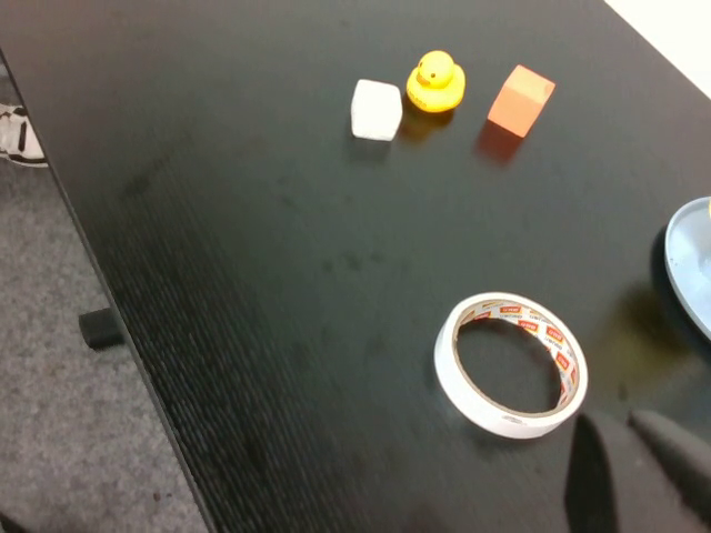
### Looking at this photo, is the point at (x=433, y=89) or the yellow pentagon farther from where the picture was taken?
yellow pentagon not visible

